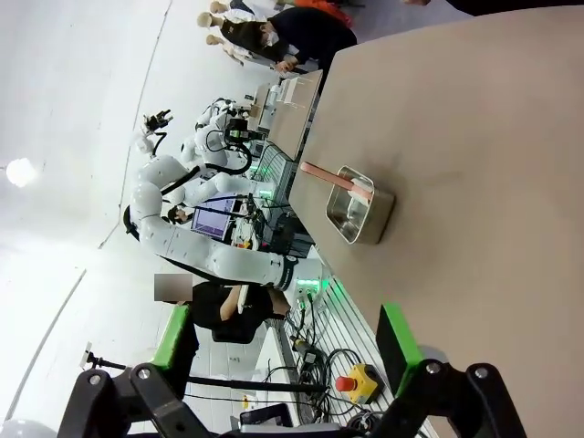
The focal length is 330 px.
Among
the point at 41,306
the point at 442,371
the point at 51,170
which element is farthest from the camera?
the point at 51,170

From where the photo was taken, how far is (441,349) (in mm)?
410

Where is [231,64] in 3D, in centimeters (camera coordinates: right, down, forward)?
(-77.7, -200.7, 375.9)

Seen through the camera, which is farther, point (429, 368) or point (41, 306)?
point (41, 306)

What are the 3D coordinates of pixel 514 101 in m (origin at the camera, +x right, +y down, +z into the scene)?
(0.303, -0.169, 0.360)

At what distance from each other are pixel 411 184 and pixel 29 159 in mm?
4925

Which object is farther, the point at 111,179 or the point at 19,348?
the point at 111,179

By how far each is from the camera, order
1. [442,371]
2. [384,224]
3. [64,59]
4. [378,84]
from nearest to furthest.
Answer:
1. [442,371]
2. [384,224]
3. [378,84]
4. [64,59]

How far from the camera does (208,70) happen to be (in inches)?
146.75

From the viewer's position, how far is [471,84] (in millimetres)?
445

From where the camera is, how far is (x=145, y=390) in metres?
0.084

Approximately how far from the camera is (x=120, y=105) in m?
3.626

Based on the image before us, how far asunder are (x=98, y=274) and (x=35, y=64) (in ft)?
9.855

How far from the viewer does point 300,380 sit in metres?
1.067

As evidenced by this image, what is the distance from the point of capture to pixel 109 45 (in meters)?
3.300

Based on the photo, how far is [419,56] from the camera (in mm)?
594

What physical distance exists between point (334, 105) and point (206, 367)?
2.641m

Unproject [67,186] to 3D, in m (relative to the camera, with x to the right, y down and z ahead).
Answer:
(-3.115, -0.523, 3.787)

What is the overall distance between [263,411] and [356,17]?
4037 mm

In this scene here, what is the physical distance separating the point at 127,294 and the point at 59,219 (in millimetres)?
1778

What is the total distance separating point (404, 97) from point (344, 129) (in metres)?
0.280

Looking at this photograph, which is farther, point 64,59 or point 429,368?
point 64,59

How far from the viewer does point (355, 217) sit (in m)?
0.734
